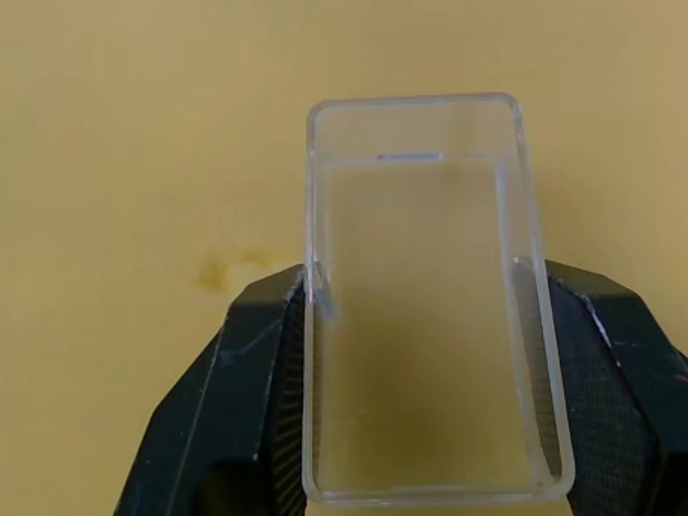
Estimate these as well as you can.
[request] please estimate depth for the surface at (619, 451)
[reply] 0.065 m.
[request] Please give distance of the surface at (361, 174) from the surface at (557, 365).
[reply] 0.052 m.
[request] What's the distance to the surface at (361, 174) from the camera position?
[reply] 0.113 m.
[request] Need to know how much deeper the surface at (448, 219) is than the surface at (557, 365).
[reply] 0.029 m.
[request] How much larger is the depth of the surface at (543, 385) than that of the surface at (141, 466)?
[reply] 0.025 m.
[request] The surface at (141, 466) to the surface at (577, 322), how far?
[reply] 0.054 m.
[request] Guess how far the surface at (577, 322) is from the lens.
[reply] 0.075 m.
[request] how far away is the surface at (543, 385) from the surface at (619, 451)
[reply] 0.022 m.
